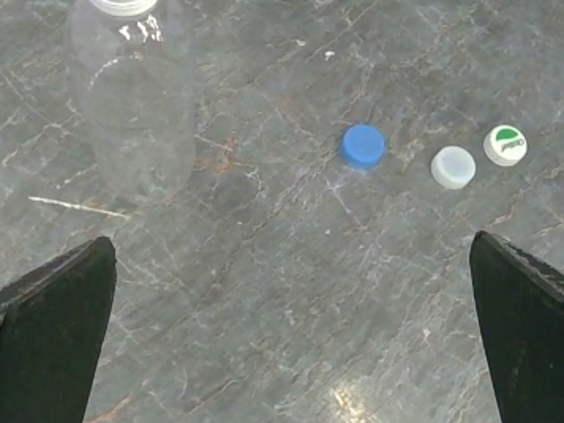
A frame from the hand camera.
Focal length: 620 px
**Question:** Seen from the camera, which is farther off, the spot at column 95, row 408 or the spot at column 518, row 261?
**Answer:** The spot at column 95, row 408.

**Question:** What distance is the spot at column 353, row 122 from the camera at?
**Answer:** Around 48cm.

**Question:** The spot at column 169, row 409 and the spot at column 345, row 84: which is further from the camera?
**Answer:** The spot at column 345, row 84.

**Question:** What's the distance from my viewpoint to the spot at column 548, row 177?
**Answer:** Around 49cm.

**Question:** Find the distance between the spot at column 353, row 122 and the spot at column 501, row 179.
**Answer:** Around 13cm.

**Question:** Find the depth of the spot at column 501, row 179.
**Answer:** Around 48cm.

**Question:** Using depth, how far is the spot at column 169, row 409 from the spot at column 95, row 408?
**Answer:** Around 4cm.

